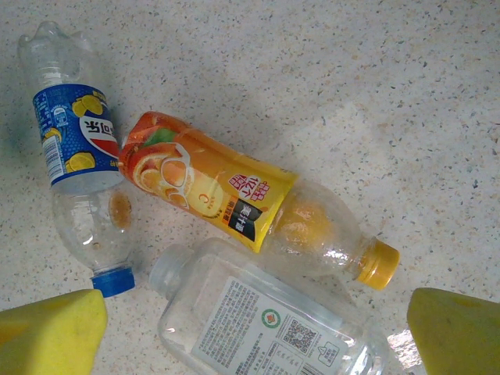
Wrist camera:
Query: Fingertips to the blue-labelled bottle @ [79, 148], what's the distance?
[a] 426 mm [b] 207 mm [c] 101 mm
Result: [b] 207 mm
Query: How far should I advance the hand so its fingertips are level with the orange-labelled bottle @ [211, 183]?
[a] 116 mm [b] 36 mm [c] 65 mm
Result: [a] 116 mm
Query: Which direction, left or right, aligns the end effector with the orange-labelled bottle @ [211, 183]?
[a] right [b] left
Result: [b] left
